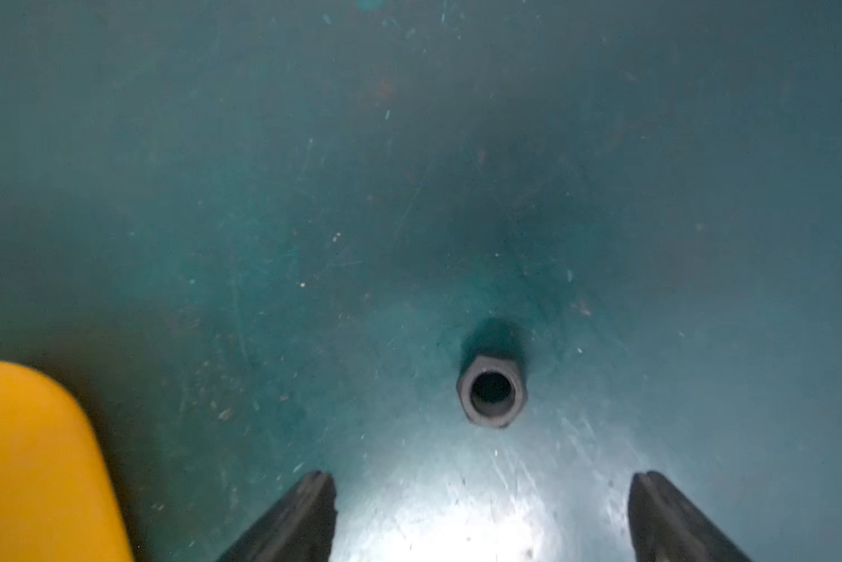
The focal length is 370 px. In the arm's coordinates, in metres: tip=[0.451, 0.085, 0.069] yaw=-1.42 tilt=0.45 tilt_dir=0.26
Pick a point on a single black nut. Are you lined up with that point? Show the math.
Single black nut: at (492, 390)
Going straight down, the gripper lands at: (477, 431)
Gap right in the image ≈ 0.005 m
Gap up in the image ≈ 0.011 m
Image right, in the arm's axes = (cos(yaw), sin(yaw)) = (cos(-1.42), sin(-1.42)) = (0.150, -0.989)
Image up, in the arm's axes = (-sin(yaw), cos(yaw)) = (0.989, 0.150)
Move = gap right * image right + gap up * image up = 0.005 * (0.150, -0.989) + 0.011 * (0.989, 0.150) = (0.012, -0.003) m
New position = tip + move = (0.451, 0.085) + (0.012, -0.003) = (0.463, 0.082) m
Length of the move = sqrt(0.012^2 + (-0.003)^2) = 0.012 m
Lined up (within 0.02 m)? 0.012 < 0.02, so yes
